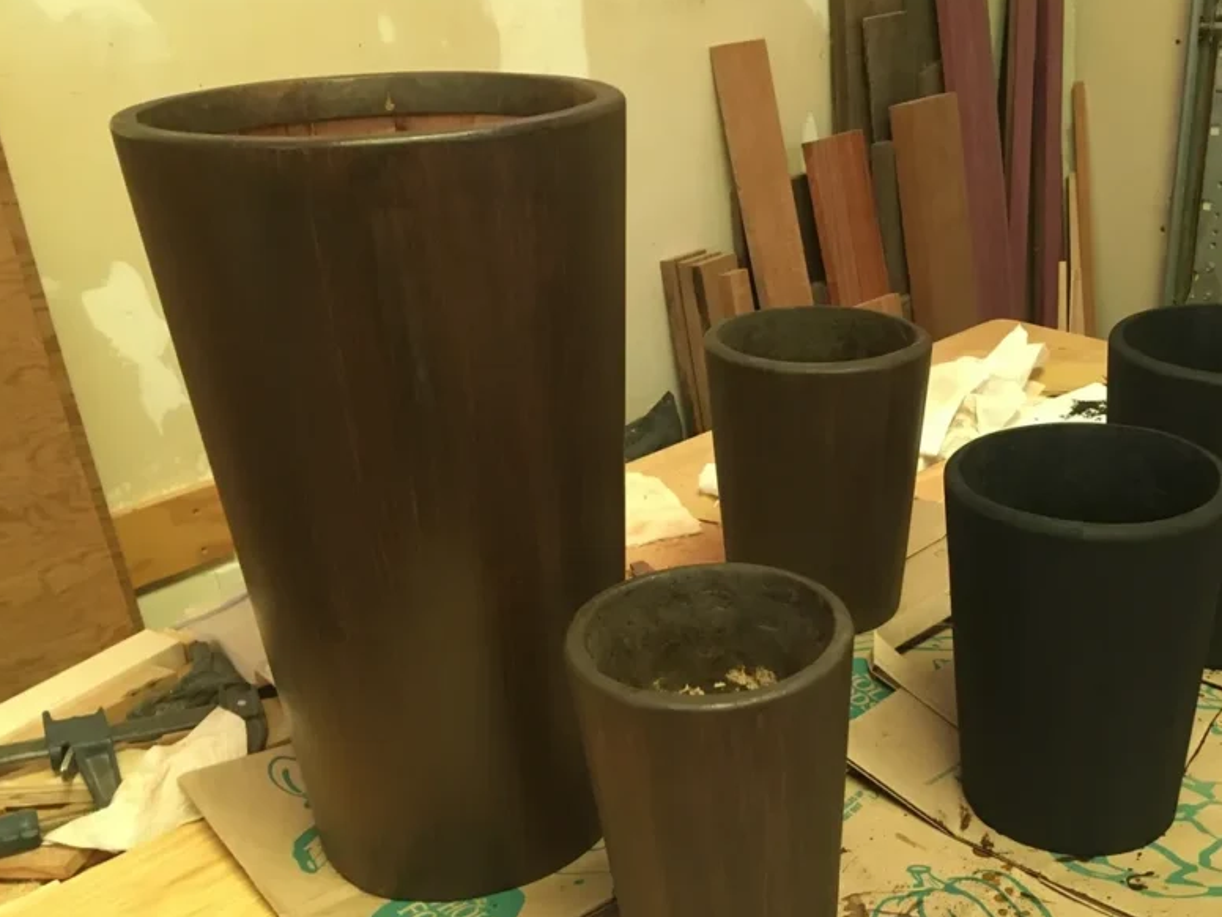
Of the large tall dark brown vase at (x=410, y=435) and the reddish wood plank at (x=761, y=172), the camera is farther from the reddish wood plank.
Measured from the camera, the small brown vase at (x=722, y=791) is 89.2 centimeters away.
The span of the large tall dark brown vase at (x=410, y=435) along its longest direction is 46.0 centimeters.
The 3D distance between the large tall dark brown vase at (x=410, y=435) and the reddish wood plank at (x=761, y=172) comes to 132.8 centimeters.
